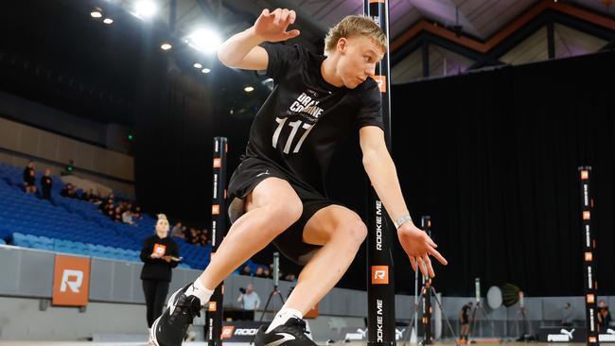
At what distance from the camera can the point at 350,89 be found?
3.01 meters

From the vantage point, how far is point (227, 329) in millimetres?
9977

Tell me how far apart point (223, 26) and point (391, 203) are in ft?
50.2

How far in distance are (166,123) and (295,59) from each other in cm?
1594

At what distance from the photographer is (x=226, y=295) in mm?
12820

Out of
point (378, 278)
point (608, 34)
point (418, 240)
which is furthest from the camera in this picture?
point (608, 34)

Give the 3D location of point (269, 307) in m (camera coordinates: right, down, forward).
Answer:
(-0.84, 2.94, 14.88)

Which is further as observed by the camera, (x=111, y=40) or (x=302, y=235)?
(x=111, y=40)

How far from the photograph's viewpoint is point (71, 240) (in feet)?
44.8

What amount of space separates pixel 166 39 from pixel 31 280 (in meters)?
8.50

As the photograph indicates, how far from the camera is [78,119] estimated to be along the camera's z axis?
22.4m

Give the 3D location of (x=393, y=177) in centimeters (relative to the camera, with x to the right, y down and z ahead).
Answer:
(35, 2, 282)

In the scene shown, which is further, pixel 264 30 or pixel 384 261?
pixel 384 261

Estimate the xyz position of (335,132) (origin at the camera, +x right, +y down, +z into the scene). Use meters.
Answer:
(0.12, -0.18, 3.03)

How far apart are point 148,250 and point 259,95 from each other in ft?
41.6

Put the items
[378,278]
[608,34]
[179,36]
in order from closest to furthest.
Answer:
[378,278]
[179,36]
[608,34]

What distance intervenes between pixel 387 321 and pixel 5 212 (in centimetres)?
1104

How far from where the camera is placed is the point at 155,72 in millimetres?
17969

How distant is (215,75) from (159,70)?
173cm

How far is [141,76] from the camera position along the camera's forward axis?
18.1 metres

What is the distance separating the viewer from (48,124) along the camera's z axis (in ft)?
69.7

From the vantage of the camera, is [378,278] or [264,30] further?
[378,278]

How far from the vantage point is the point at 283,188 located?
8.89 ft
